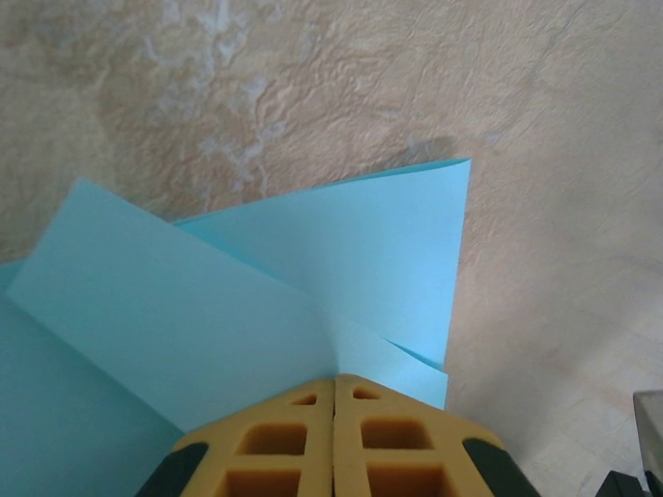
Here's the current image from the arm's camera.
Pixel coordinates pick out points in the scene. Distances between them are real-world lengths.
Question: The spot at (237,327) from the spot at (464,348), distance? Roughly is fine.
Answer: 80 millimetres

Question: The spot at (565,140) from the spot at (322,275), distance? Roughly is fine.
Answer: 88 millimetres

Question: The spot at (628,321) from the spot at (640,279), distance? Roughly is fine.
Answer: 29 millimetres

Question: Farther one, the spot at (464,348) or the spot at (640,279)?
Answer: The spot at (640,279)

